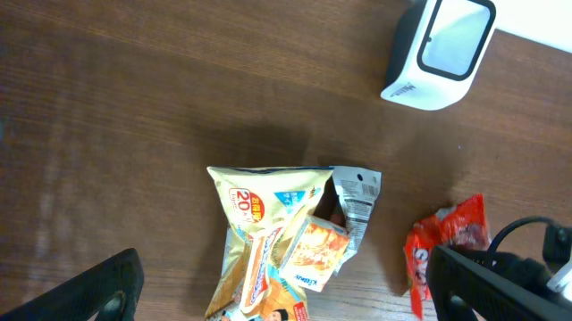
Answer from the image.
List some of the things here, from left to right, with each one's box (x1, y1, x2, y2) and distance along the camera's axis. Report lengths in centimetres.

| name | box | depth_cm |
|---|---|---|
| yellow snack bag | [206, 167, 333, 321] | 27.8 |
| yellow snack bag | [280, 217, 349, 292] | 30.7 |
| white black electronic device | [381, 0, 496, 111] | 31.7 |

